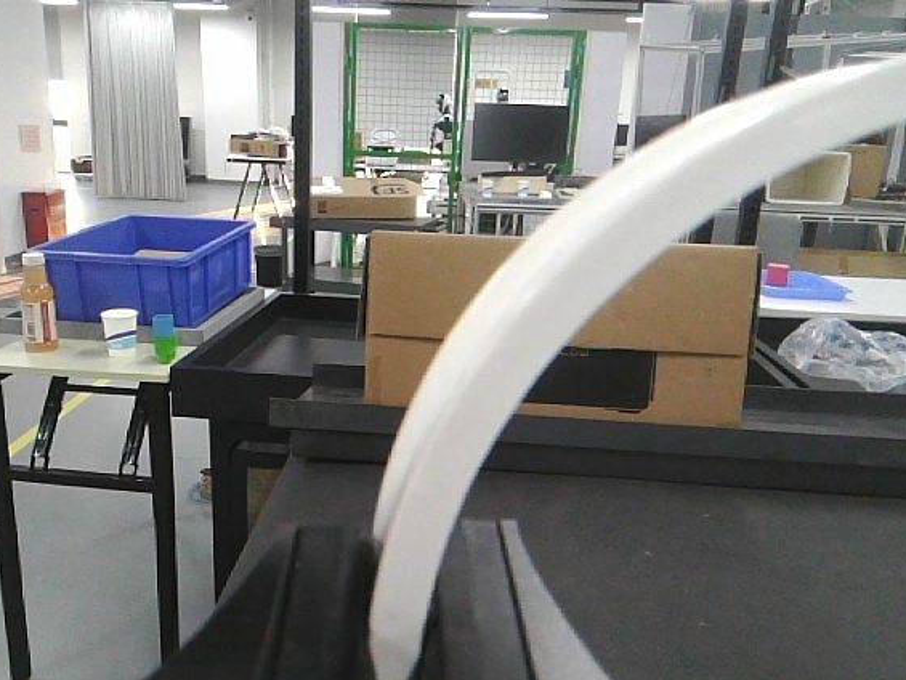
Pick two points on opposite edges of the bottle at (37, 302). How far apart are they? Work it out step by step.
Real span ≈ 19.0 cm
Edges: (33, 251), (42, 350)
Span in the image = √((42 - 33)² + (350 - 251)²) = 99 px
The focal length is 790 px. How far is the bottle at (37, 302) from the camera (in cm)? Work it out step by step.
Depth = focal length × real span / span in the image = 790 × 19.0 / 99 = 151.6 cm
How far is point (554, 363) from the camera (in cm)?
98.3
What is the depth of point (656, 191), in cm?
8.0
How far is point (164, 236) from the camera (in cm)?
191.7
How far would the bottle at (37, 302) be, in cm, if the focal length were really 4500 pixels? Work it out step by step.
Depth = focal length × real span / span in the image = 4500 × 19.0 / 99 = 863.6 cm
